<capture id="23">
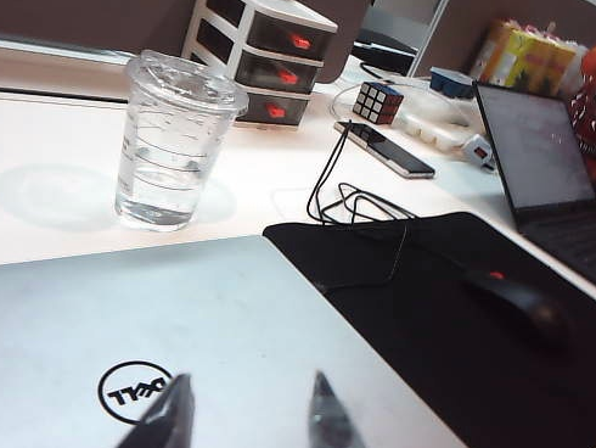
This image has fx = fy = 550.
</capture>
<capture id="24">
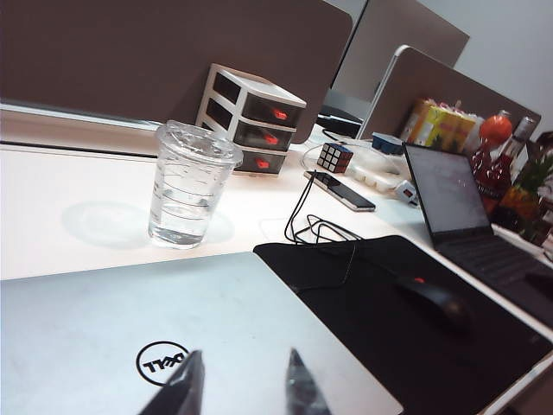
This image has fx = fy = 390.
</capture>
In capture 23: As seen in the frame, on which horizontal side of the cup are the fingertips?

Right.

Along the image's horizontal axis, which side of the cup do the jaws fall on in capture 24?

Right.

